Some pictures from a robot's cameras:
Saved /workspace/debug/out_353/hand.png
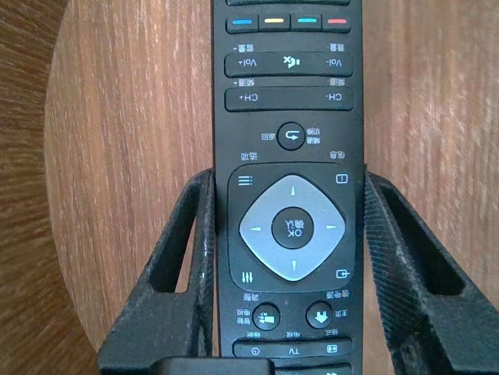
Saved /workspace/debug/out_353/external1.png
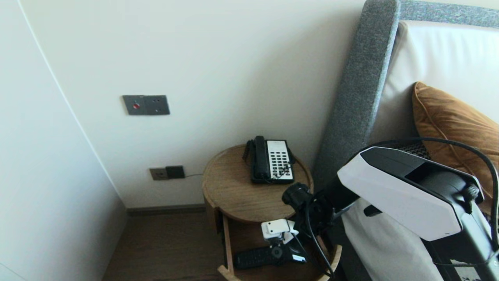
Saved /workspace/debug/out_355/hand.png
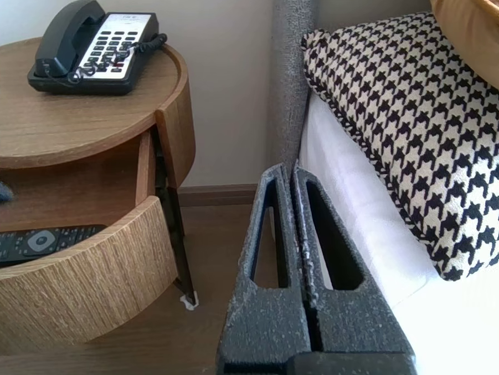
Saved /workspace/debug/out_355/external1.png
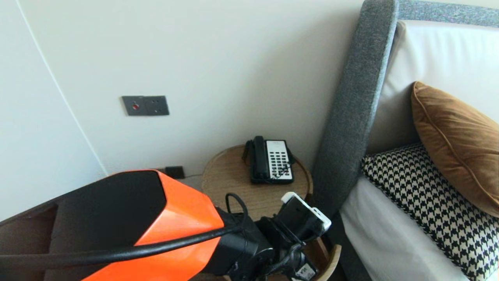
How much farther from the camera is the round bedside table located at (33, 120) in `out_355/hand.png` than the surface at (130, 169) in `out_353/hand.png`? 0.330 m.
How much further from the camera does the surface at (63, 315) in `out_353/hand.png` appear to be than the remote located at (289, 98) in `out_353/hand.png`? 0.047 m.
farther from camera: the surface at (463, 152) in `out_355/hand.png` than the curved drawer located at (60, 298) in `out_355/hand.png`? No.
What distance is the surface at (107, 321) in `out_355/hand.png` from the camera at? 0.393 m.
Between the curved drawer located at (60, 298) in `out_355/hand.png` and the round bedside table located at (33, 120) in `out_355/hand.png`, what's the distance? 0.275 m.
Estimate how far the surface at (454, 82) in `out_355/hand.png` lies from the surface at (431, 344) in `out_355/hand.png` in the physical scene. 0.235 m.
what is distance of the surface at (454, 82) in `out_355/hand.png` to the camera 0.329 m.
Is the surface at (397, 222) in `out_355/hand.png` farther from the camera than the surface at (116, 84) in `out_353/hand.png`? Yes.
